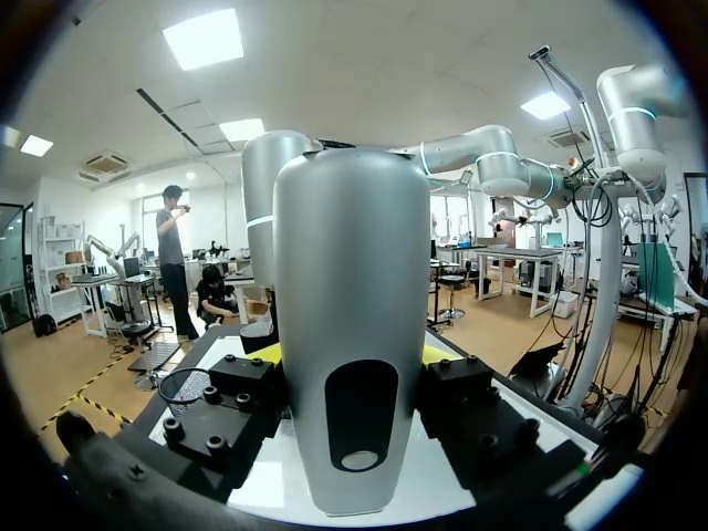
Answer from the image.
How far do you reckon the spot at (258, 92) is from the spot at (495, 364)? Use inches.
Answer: Roughly 132.6 inches.
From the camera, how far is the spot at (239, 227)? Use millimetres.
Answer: Roughly 4774 millimetres.
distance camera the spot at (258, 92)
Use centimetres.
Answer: Roughly 185.4 centimetres.
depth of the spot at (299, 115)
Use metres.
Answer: Roughly 2.548 metres.
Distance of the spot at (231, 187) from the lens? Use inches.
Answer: Roughly 183.7 inches.
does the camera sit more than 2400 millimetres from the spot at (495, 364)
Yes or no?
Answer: No.
